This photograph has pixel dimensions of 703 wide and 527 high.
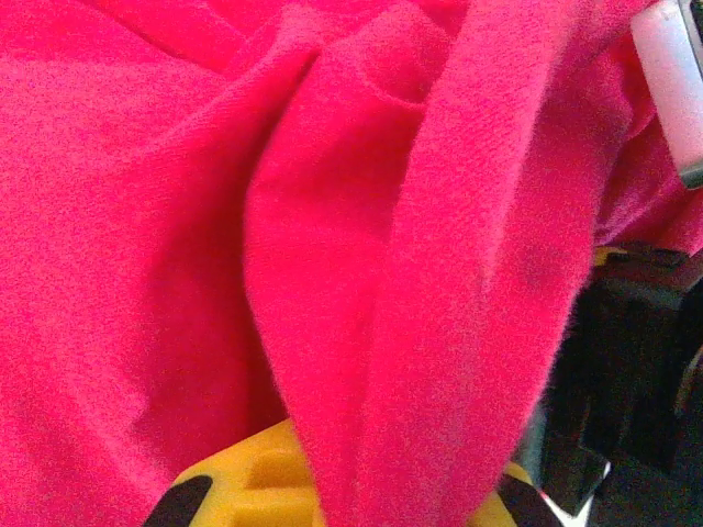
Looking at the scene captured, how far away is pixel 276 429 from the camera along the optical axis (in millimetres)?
77

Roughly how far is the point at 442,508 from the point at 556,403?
0.059 meters

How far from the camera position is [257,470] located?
0.224 ft

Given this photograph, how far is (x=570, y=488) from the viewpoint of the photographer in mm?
102

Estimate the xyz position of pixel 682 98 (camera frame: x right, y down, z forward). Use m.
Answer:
(0.065, -0.032, 0.082)

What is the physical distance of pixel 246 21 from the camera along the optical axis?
13.2 centimetres

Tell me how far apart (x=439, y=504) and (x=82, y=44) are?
14.0 centimetres

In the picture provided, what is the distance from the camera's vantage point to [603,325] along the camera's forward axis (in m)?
0.092

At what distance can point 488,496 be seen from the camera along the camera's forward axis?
57 millimetres

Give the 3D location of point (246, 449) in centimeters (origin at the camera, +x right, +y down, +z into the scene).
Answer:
(-1.6, 3.0, 7.1)

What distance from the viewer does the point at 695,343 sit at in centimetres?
8.3

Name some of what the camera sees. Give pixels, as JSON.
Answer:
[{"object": "t-shirt", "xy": [439, 286]}]

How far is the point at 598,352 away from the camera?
0.307ft
